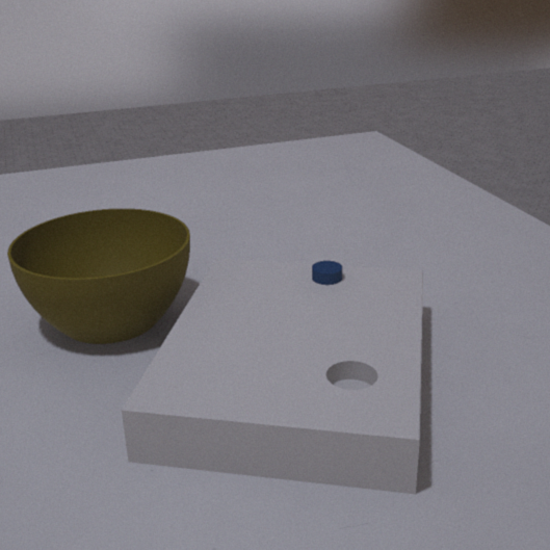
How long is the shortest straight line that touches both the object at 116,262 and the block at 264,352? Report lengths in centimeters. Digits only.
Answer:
1
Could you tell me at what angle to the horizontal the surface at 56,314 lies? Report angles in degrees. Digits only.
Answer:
68
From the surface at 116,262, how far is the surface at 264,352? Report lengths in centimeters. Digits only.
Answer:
16
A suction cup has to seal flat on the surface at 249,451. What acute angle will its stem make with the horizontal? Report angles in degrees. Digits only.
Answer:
0
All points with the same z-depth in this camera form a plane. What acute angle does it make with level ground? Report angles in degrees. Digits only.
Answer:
64
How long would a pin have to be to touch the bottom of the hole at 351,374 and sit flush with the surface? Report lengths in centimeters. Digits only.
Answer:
1
